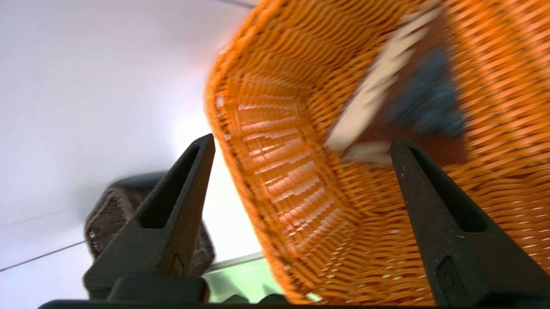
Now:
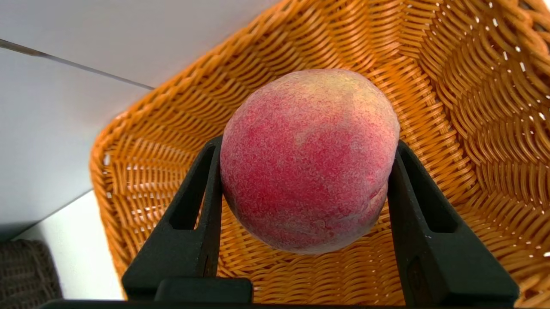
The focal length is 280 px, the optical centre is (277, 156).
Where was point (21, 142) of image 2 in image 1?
[146, 93]
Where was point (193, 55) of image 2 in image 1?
out of view
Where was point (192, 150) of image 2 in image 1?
[303, 80]
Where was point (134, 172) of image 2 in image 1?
[247, 112]
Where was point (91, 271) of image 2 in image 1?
[223, 212]
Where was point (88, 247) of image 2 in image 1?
[217, 191]
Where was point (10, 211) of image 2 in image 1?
[155, 161]
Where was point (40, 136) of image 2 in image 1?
[159, 85]
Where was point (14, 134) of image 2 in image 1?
[138, 85]
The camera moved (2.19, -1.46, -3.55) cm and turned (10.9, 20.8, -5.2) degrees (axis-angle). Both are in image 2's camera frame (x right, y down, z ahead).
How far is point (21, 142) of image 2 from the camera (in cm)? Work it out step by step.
Match in image 1: (146, 93)
Lens distortion: small
Without the rotation = (146, 93) rotated by (-10.9, -20.8, 5.2) degrees = (3, 118)
Shift in y = 118 - 142 = -24 px
Pixels from centre = 118 - 156 = -38 px
Depth = (focal length · move down - pixels from centre · move ahead) / shift = (280 · (-1.46) - (-38) · (-3.55)) / (-24) = (-408.8 - 134.9) / (-24) = -543.7 / (-24) = 22.7 cm
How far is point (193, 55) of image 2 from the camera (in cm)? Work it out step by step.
Match in image 1: out of view, so can't triangulate
Depth by eye ≈ 20.6 cm
